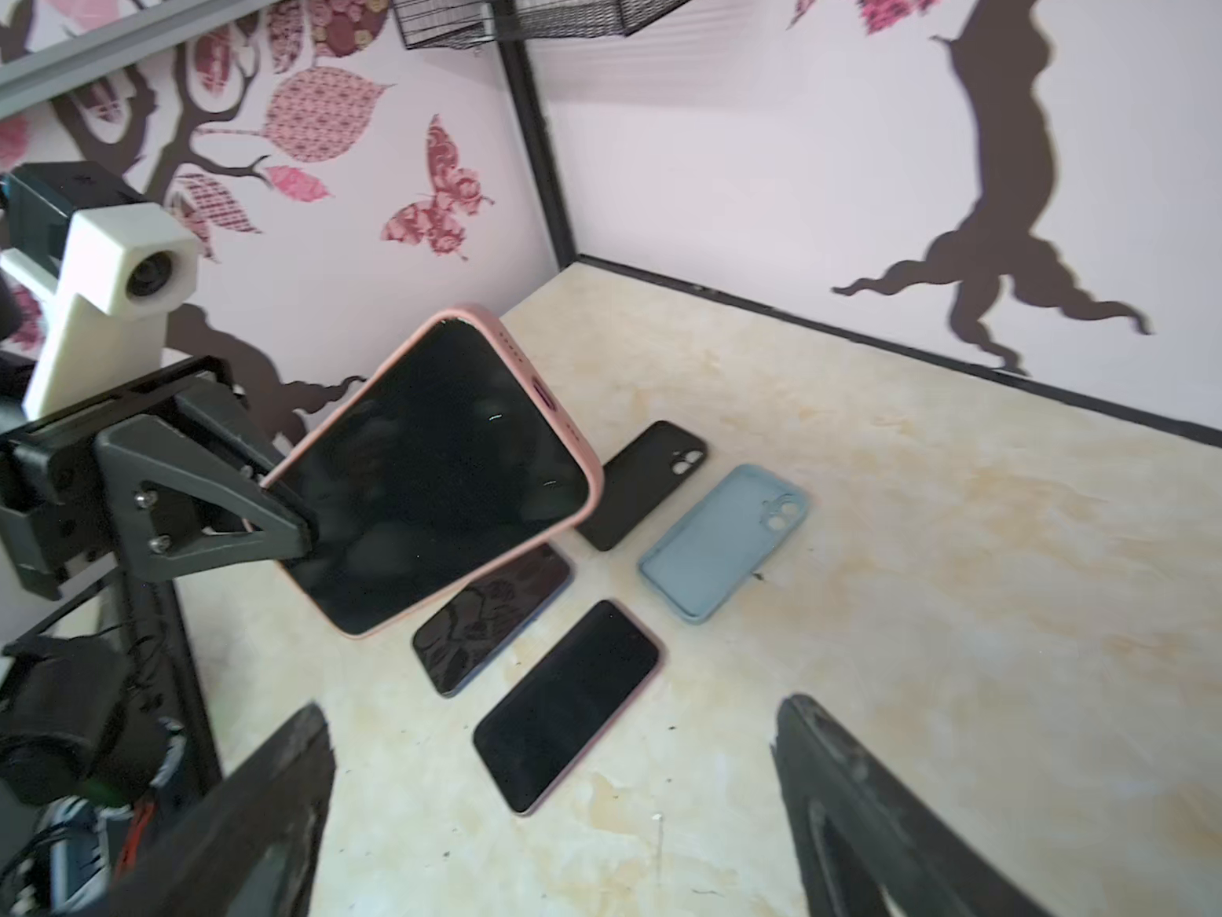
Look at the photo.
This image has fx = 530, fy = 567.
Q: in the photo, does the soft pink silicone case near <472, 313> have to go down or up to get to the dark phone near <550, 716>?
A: down
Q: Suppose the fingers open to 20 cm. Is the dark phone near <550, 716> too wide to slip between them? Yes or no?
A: no
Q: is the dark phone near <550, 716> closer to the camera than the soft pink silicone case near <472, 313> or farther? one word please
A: farther
